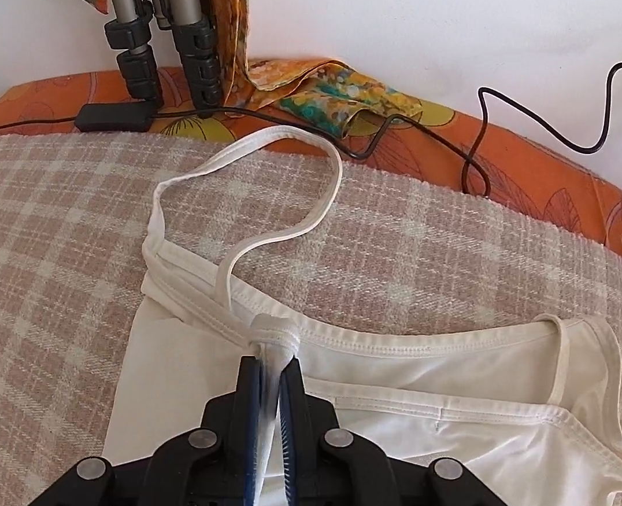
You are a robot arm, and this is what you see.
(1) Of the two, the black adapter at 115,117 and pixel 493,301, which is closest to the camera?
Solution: pixel 493,301
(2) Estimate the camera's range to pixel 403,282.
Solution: approx. 0.173 m
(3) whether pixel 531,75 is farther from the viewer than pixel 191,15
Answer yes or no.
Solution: yes
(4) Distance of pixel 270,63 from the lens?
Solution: approx. 0.233 m
